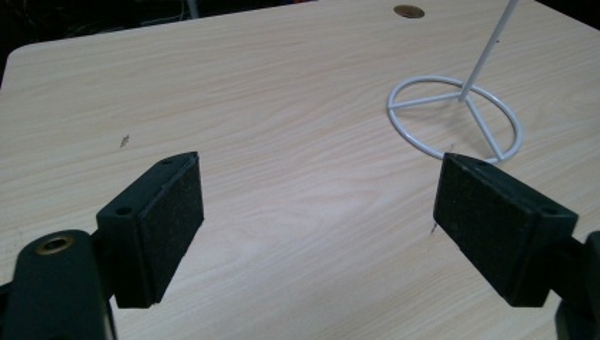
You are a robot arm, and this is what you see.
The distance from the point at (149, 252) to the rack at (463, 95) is 34.2 centimetres.
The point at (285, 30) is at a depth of 42.9 centimetres.
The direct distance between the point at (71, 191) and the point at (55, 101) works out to 12.8 centimetres.
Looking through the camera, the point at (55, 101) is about 31.1 centimetres away.
